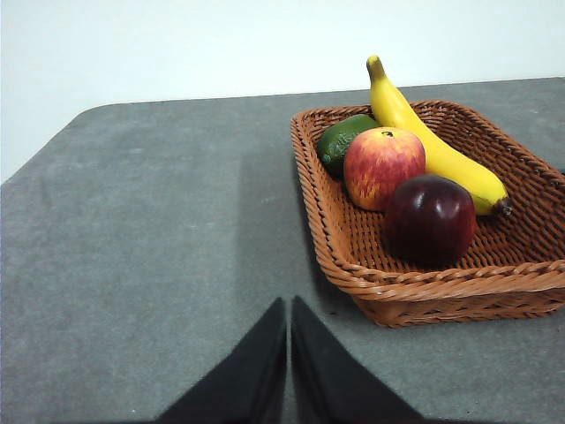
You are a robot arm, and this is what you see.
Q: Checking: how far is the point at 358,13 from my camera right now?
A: It's about 65.2 centimeters away.
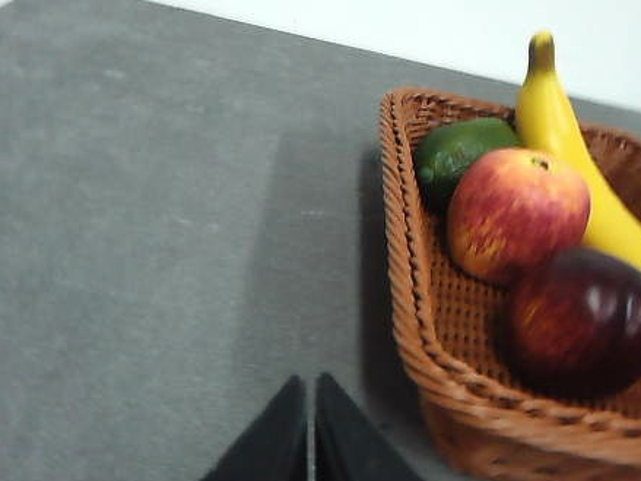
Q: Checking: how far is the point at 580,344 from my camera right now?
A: It's about 27.2 centimeters away.
